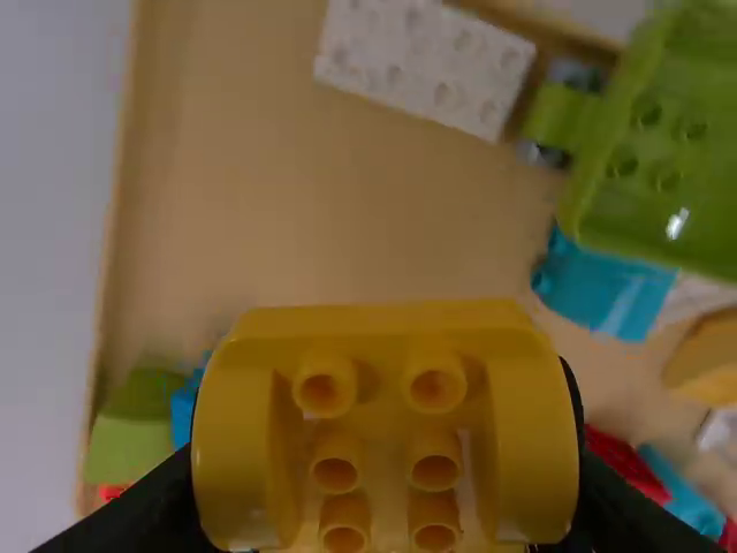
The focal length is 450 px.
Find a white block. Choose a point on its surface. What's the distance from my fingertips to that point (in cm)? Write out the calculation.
Where the fingertips would meet: at (380, 444), depth ≈ 9.5 cm
White block: at (427, 59), depth ≈ 13.8 cm
Forward = object depth − fingertip depth = 13.8 − 9.5 = 4.3 cm
Right of the fingertips ≈ 1.5 cm
Down from the fingertips ≈ -10.3 cm
Distance = √(forward² + right² + down²) = √(4.3² + 1.5² + (-10.3)²) = 11.3 cm
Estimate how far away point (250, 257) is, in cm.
16.8
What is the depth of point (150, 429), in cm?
15.9
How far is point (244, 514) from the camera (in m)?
0.064
